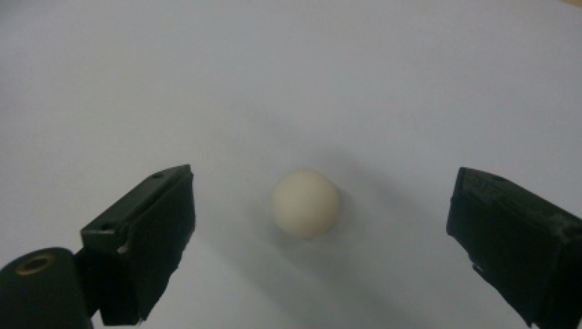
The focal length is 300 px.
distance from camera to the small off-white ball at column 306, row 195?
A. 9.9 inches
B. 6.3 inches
B
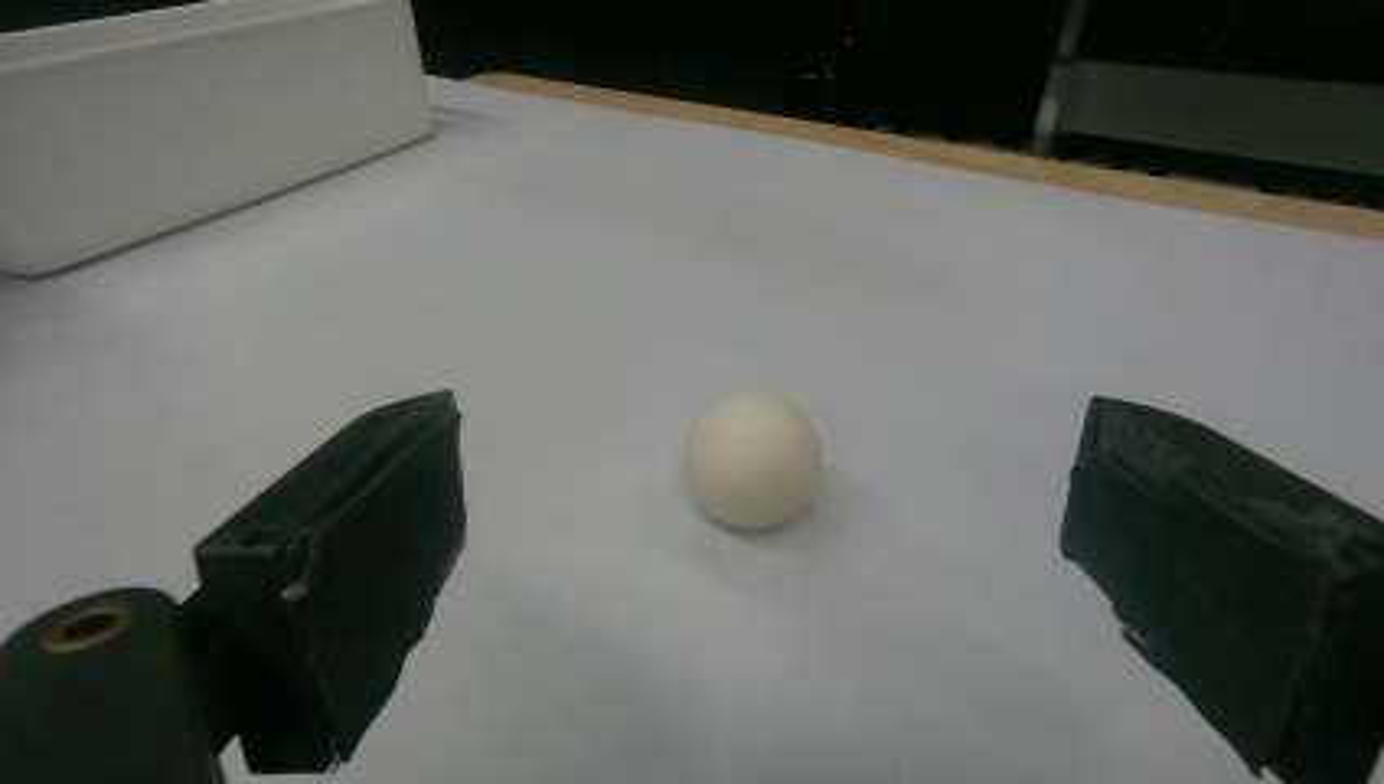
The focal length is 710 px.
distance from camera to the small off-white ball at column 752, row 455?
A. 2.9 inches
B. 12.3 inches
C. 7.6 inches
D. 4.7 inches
C
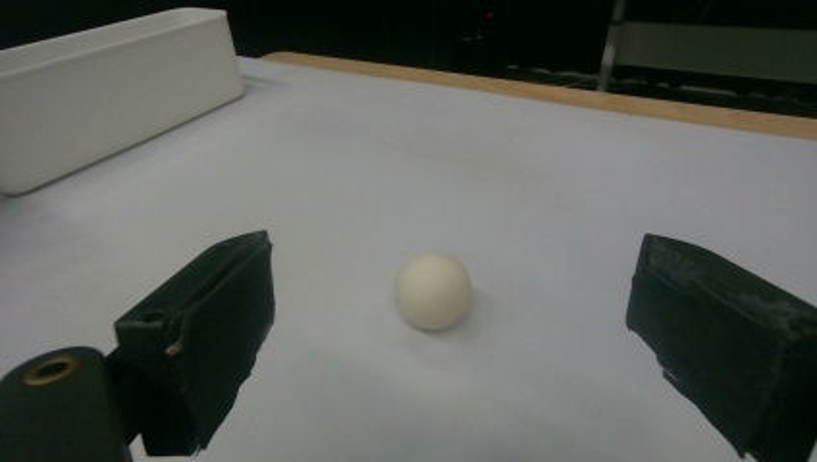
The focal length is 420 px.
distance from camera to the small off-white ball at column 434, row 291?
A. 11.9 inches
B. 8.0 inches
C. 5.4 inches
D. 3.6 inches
B
